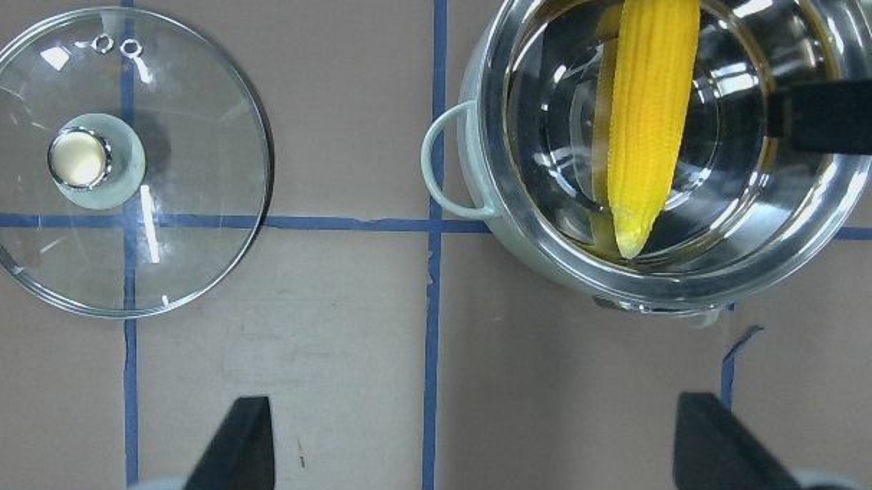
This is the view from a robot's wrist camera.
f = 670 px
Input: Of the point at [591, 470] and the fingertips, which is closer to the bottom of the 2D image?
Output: The point at [591, 470]
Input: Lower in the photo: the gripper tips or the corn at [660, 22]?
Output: The gripper tips
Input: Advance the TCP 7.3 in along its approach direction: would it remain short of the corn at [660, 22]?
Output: Yes
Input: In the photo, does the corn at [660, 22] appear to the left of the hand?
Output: No
